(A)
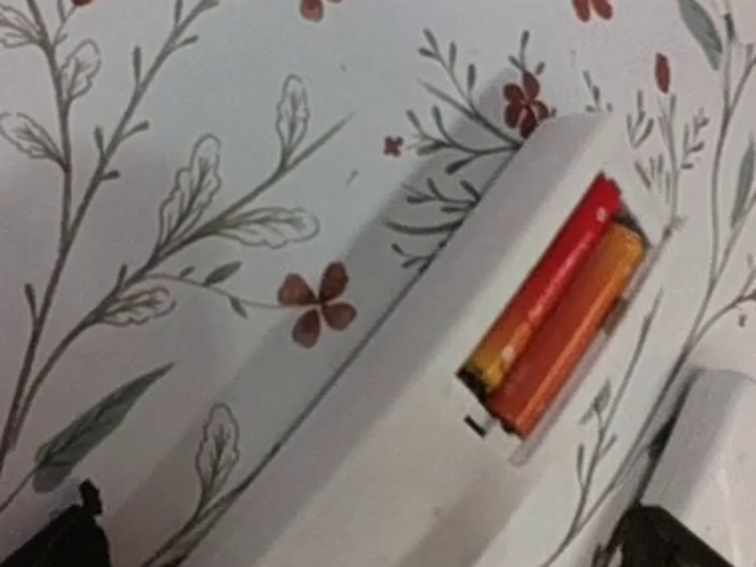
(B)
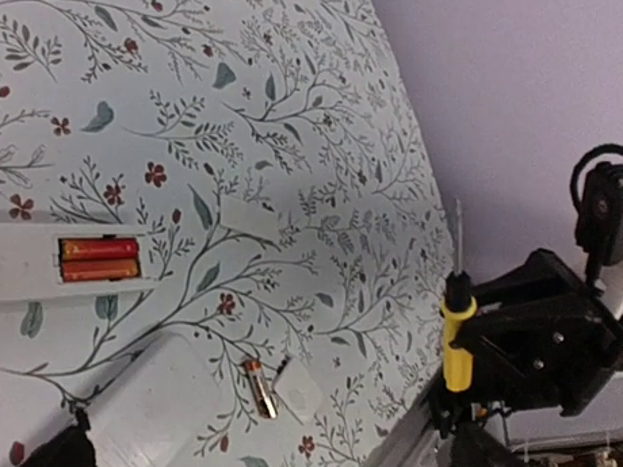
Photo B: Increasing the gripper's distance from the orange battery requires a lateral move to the right.
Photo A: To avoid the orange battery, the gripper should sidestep left.
